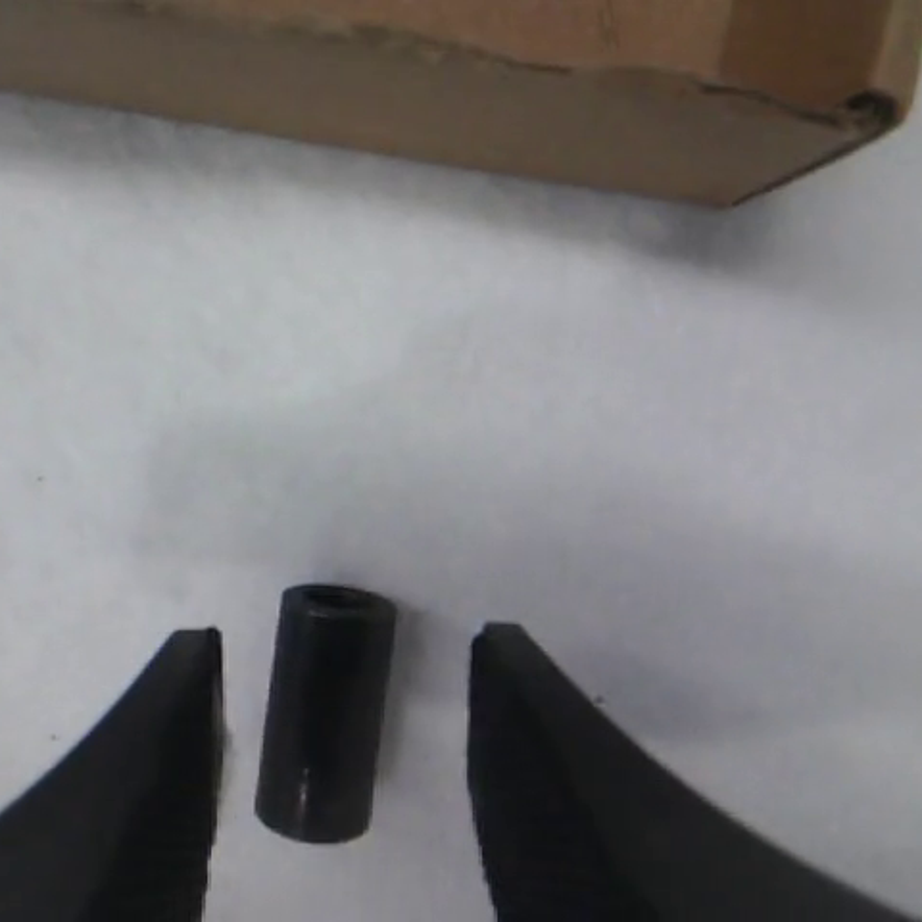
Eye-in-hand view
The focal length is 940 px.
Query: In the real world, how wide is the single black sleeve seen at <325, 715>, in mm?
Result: 18mm.
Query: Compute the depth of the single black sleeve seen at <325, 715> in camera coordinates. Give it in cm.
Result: 14.1cm.
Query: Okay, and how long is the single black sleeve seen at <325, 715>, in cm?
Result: 3.8cm.
